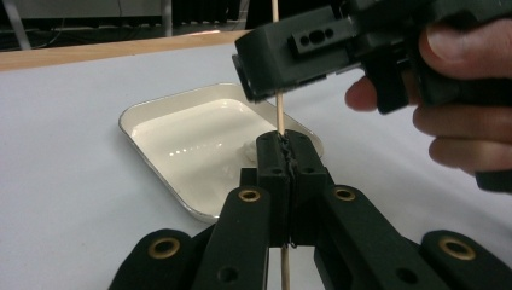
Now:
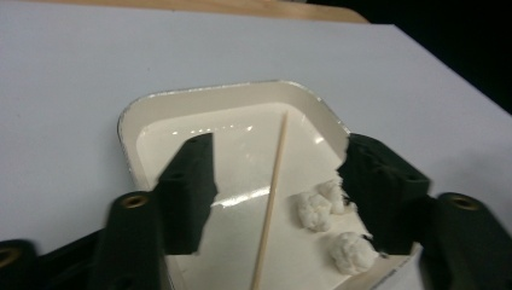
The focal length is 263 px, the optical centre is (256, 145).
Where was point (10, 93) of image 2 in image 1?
[40, 124]
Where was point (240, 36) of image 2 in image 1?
[188, 63]
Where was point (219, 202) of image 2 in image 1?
[194, 158]
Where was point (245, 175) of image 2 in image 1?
[208, 142]
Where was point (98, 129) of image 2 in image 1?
[105, 134]
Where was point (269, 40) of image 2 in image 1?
[210, 61]
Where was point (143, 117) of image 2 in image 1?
[133, 120]
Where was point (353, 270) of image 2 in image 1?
hidden
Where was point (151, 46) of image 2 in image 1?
[124, 80]
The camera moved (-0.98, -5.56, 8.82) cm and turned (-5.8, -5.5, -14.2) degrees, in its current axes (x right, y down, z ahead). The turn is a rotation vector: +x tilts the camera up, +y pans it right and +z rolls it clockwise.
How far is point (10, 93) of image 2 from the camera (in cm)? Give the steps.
In image 1: (40, 124)
Lens distortion: small
With the camera's turn undone = (40, 124) rotated by (5.8, 5.5, 14.2) degrees = (89, 52)
Disparity in x = 89 - 10 = 79 px
Pixels from centre = 89 - 256 = -167 px
Depth = (focal length * move right - pixels from centre * move ahead) / disparity = (263 * (-0.98) - (-167) * 8.82) / 79 = (-257.74 - (-1472.94)) / 79 = 1215.2 / 79 = 15.4 cm
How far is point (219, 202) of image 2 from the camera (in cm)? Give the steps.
In image 1: (194, 158)
Lens distortion: small
With the camera's turn undone = (194, 158) rotated by (5.8, 5.5, 14.2) degrees = (222, 119)
Disparity in y = 119 - 202 = -83 px
Pixels from centre = 119 - 145 = -26 px
Depth = (focal length * move down - pixels from centre * move ahead) / disparity = (263 * (-5.56) - (-26) * 8.82) / (-83) = (-1462.28 - (-229.32)) / (-83) = -1232.96 / (-83) = 14.9 cm
